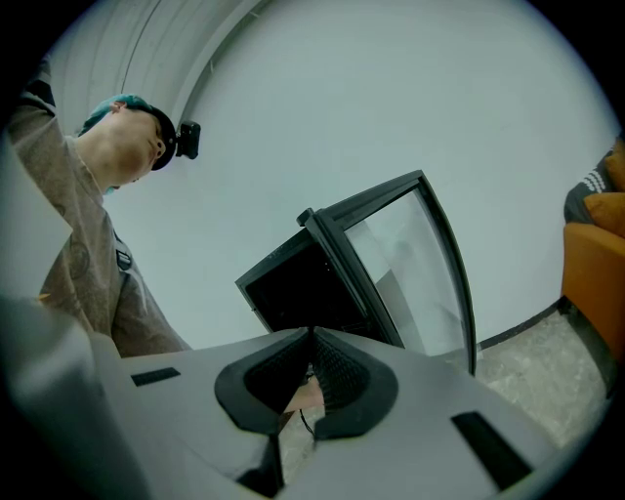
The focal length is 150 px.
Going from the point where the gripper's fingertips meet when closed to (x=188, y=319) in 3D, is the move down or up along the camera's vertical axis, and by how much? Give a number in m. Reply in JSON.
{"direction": "down", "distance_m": 0.359}

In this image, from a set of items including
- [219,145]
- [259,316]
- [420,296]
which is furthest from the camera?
[219,145]

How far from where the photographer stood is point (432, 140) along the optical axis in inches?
15.77

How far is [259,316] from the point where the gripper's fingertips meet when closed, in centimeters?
40.7

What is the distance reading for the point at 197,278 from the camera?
0.824 meters

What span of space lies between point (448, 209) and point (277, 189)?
0.762m

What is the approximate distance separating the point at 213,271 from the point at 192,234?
0.318 meters

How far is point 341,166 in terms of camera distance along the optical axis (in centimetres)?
58.3

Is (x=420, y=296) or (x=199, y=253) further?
(x=199, y=253)

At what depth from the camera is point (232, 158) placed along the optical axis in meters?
0.775

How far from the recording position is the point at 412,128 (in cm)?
41.8

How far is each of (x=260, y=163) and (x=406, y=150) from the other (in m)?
0.715

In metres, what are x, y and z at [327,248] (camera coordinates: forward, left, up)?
(0.216, -0.021, 0.004)

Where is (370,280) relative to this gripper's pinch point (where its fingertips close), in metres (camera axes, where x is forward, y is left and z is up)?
(0.114, -0.097, 0.007)

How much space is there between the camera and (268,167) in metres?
0.709

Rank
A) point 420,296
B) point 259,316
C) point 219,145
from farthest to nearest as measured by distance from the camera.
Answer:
point 219,145
point 420,296
point 259,316

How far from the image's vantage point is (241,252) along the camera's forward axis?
91.6cm

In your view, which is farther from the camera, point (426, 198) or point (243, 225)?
point (243, 225)

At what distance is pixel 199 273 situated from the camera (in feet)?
2.774

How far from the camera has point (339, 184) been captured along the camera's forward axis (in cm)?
60.8

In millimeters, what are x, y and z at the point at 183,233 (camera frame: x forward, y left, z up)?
(846, 922, 124)

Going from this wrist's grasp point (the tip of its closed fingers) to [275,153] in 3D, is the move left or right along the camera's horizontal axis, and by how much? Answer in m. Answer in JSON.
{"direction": "left", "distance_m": 0.187}

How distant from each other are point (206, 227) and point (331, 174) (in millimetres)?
968

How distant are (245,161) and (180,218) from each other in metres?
0.652

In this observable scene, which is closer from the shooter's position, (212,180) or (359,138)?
(359,138)

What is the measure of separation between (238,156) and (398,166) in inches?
34.32

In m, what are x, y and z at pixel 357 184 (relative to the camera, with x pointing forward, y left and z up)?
(0.582, -0.190, 0.286)
